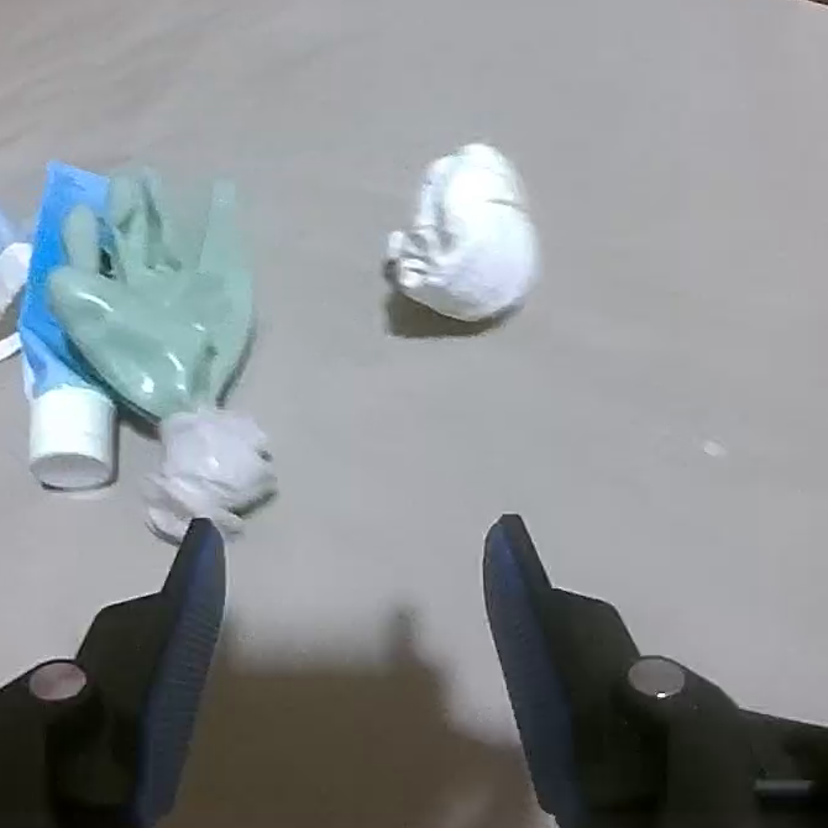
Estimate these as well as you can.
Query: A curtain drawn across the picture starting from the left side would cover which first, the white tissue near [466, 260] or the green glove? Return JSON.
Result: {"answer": "the green glove"}
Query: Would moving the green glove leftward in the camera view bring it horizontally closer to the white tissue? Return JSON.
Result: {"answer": "no"}
